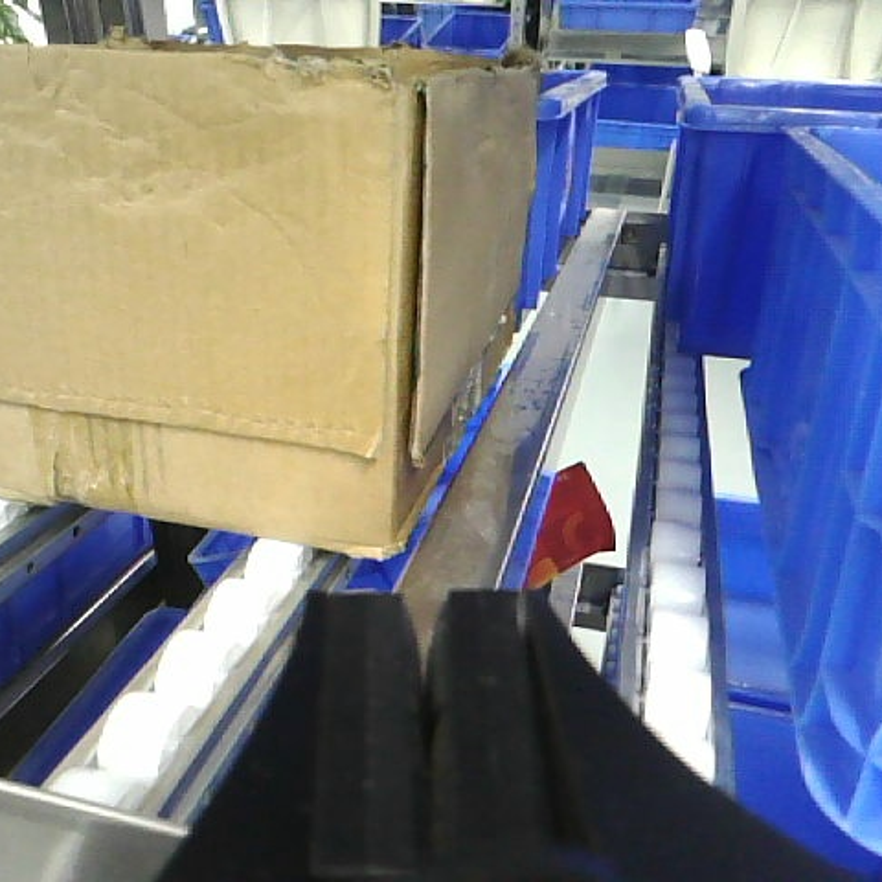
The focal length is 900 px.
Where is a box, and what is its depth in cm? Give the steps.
Position in the image: (149, 258)
Edges: (175, 521), (187, 49)
Span in the image = √((187 - 175)² + (521 - 49)²) = 472 px
Physical span ≈ 19.7 cm
Distance from the camera = focal length · physical span / span in the image = 900 · 19.7 / 472 = 37.6 cm
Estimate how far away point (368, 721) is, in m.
0.09
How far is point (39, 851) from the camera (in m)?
0.25
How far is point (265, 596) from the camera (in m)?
0.37
